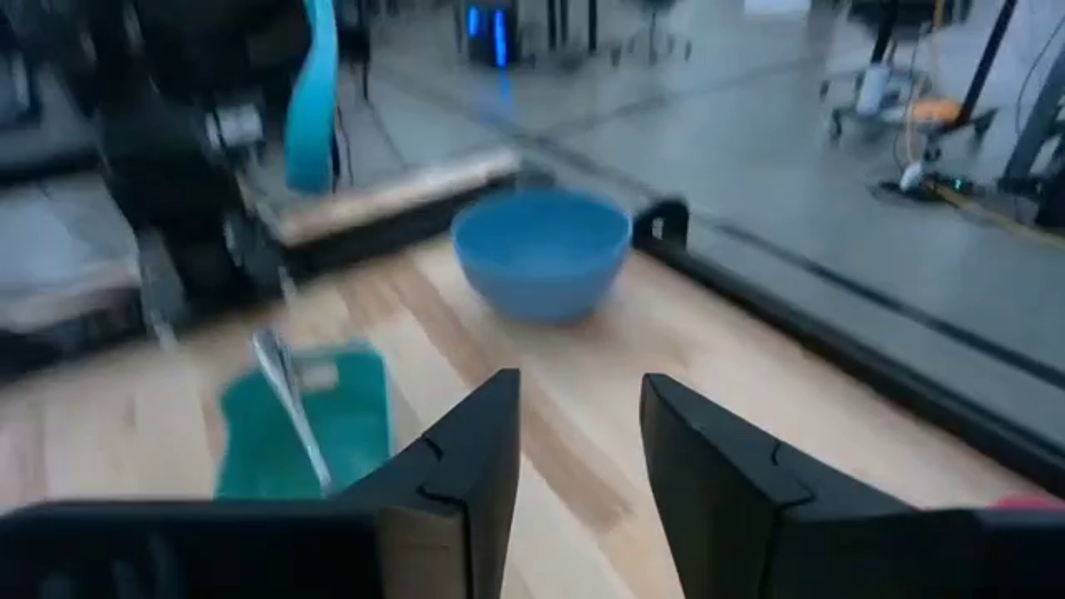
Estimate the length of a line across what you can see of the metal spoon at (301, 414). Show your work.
Actual size ≈ 10.0 cm
Endpoints: (259, 329), (327, 465)
Apparent size = sqrt((327 - 259)^2 + (465 - 329)^2) = 152 px
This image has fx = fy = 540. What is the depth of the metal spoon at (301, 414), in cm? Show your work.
Depth = focal length * actual size / apparent size = 540 * 10.0 / 152 = 35.5 cm
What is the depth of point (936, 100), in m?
2.834
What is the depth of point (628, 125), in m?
3.429
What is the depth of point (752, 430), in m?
0.077
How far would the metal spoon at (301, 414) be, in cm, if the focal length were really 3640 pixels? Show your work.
Depth = focal length * actual size / apparent size = 3640 * 10.0 / 152 = 239.5 cm
